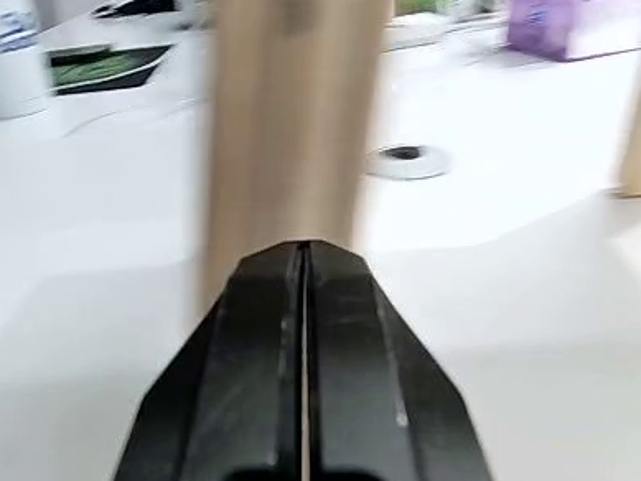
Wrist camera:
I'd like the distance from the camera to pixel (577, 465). roughly 15.2 centimeters
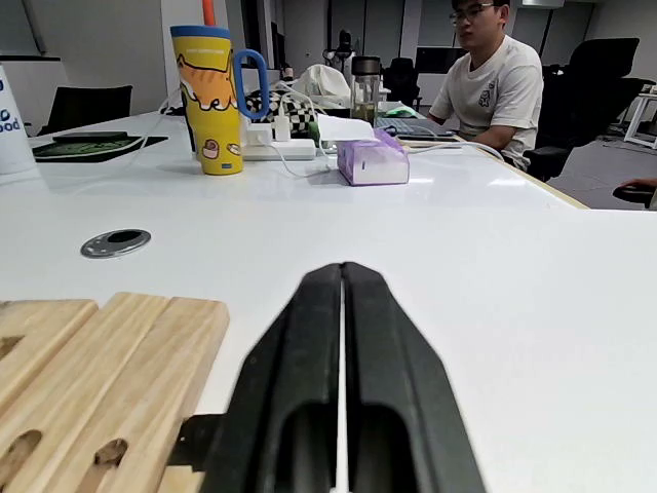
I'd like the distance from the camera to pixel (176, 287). roughly 24.5 centimeters
